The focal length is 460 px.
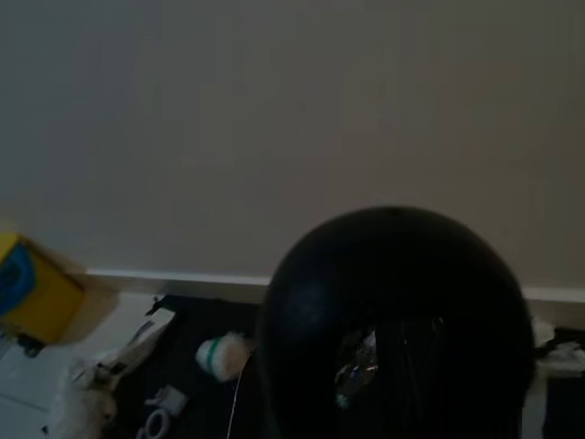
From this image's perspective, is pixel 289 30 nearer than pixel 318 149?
Yes

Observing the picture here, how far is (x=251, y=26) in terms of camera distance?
364 millimetres

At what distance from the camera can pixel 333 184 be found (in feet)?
1.58

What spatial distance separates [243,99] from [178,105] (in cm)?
7.9

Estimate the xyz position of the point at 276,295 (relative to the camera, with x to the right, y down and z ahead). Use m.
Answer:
(-0.003, 0.013, 0.075)

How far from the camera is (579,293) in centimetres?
48.2

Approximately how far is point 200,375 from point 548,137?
1.960 ft

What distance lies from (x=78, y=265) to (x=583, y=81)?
36.91 inches

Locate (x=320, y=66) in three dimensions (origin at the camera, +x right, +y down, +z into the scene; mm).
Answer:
(22, -127, 374)

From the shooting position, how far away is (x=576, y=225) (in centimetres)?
41.5

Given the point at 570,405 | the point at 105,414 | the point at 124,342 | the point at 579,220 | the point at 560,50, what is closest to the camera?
the point at 560,50

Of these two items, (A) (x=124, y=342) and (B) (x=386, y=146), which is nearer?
(B) (x=386, y=146)

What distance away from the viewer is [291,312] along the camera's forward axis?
7.0cm

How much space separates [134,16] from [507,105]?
323 mm

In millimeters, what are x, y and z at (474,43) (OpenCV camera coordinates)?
(129, -126, 316)

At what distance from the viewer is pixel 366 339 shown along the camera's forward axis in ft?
1.97

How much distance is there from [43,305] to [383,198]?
0.81 metres

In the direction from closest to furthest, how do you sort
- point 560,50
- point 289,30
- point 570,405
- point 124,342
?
point 560,50 < point 289,30 < point 570,405 < point 124,342

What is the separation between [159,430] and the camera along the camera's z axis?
2.266ft

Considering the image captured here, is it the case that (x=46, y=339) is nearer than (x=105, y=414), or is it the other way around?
(x=105, y=414)

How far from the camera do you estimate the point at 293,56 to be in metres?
0.37

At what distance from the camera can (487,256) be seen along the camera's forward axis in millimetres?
81
